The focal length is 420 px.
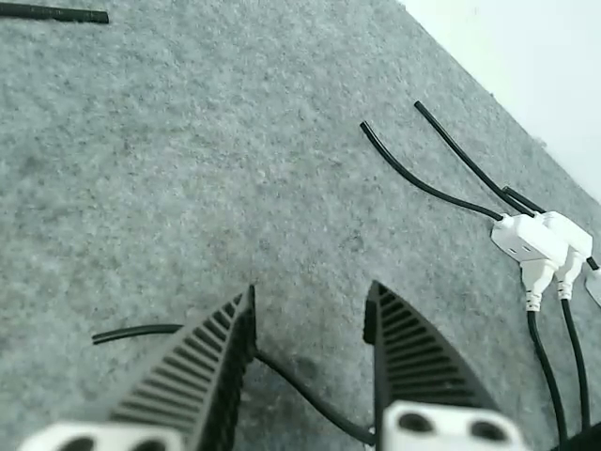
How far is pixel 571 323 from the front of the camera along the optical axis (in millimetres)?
328

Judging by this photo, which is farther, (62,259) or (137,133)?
(137,133)

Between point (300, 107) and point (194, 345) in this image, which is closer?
point (194, 345)

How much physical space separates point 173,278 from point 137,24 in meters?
0.135

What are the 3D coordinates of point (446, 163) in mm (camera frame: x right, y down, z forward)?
(117, -50, 333)

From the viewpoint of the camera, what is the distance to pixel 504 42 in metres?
0.399

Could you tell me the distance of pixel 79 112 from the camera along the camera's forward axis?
0.183m

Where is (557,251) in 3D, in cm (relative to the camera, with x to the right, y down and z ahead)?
(19.1, 1.8, 31.3)

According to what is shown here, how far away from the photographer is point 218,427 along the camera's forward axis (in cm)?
8.5

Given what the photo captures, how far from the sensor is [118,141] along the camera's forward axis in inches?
7.39

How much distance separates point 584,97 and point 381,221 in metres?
0.296

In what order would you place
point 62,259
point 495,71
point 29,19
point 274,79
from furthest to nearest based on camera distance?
1. point 495,71
2. point 274,79
3. point 29,19
4. point 62,259

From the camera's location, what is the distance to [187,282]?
0.180 meters

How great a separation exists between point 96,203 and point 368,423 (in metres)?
0.158

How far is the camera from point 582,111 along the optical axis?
420 mm

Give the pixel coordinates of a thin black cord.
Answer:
[310, 399]

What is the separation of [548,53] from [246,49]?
11.95 inches

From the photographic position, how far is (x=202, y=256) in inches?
7.43
